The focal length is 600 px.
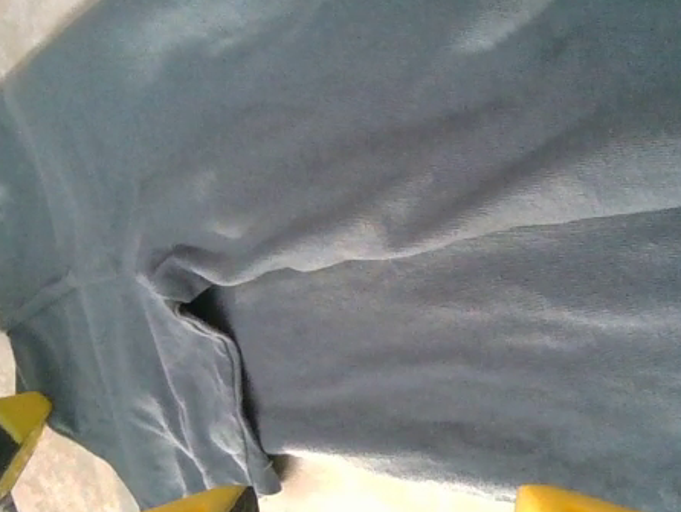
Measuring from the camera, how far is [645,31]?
143mm

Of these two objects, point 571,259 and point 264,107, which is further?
point 264,107

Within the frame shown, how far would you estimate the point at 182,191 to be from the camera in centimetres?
28.8

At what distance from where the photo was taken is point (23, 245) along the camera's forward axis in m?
0.43

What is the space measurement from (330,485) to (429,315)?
0.377ft

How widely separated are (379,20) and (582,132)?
7.5 centimetres

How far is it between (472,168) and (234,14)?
0.12 m

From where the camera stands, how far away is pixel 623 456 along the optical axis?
0.573ft

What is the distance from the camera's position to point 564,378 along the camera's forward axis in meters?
0.18

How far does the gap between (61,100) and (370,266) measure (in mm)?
217

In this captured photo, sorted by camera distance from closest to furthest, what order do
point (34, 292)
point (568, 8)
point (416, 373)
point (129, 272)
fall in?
point (568, 8), point (416, 373), point (129, 272), point (34, 292)

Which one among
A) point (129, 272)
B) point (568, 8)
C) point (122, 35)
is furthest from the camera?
point (129, 272)

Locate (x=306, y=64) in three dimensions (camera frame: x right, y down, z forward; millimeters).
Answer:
(-12, -67, 218)

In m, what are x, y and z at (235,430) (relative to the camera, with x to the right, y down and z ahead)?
(-0.054, 0.091, 0.315)

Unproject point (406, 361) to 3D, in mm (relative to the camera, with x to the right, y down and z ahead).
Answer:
(25, 40, 223)

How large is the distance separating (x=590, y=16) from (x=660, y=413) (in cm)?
11.0

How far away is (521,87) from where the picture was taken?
167 millimetres

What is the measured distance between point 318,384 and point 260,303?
4.5cm

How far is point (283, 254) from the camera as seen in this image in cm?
25.3

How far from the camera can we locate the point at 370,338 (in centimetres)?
23.3

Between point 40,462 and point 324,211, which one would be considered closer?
point 324,211

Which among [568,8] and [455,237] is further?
[455,237]

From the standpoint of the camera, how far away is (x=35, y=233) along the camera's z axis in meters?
0.41
